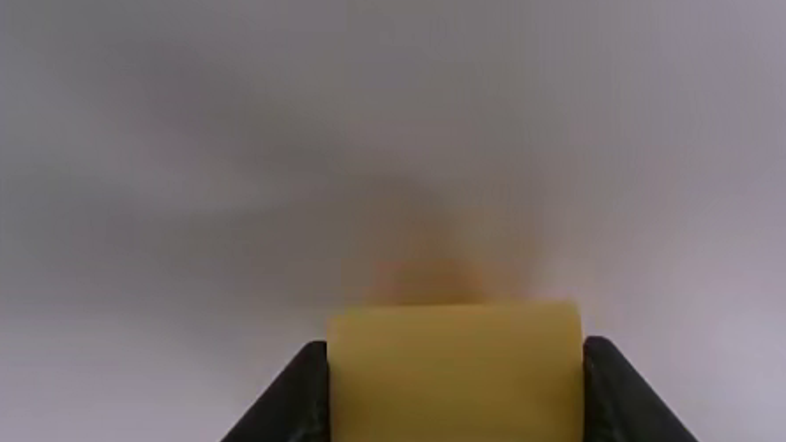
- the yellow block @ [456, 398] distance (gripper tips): 0.4 in
